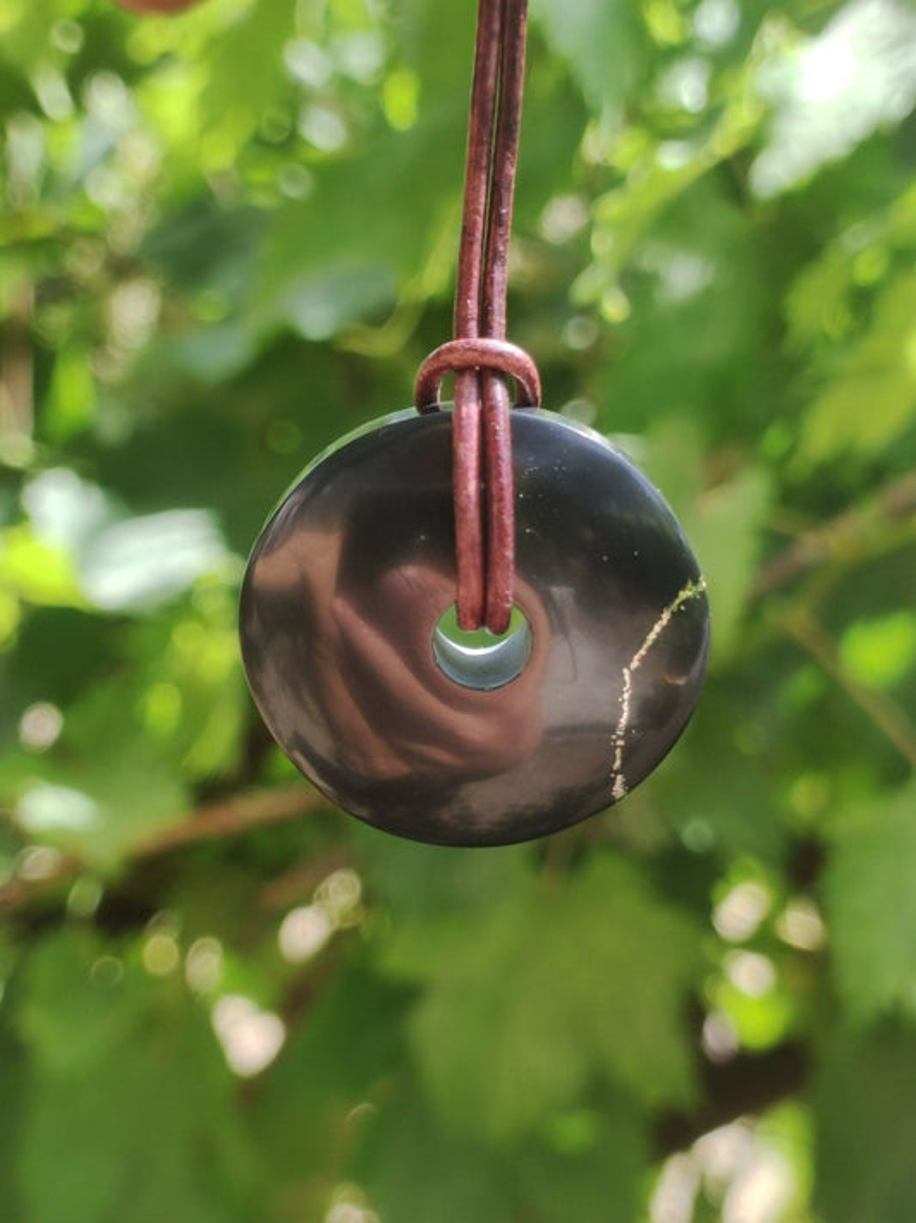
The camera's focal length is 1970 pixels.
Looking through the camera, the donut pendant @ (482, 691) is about 0.169 m away.
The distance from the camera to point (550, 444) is 0.169 m.
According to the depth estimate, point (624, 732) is 0.172 m from the camera.
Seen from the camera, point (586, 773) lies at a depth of 0.172 m.
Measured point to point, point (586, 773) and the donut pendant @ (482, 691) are 0.012 m apart.
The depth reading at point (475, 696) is 0.169 m.
